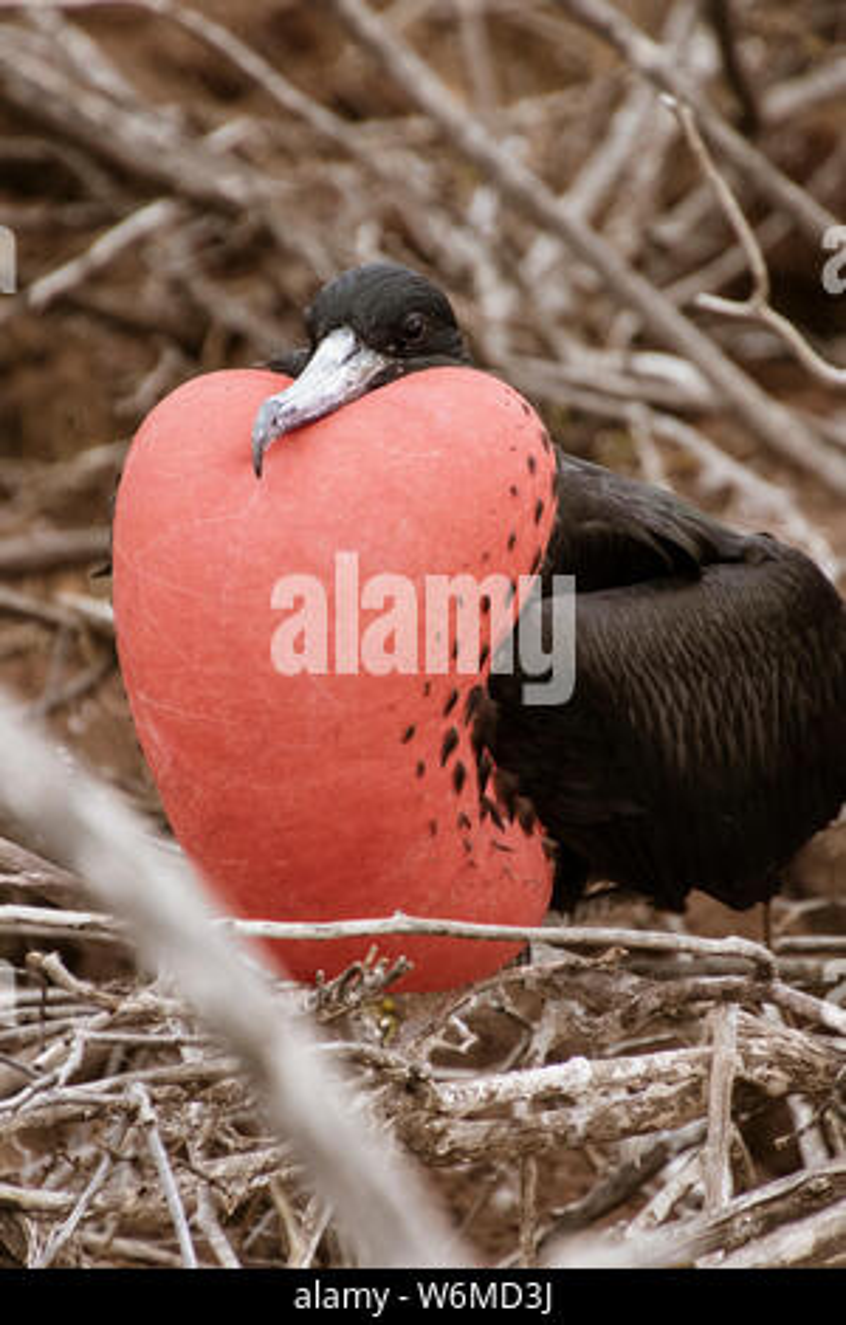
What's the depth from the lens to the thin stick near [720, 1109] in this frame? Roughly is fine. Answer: 1129 millimeters
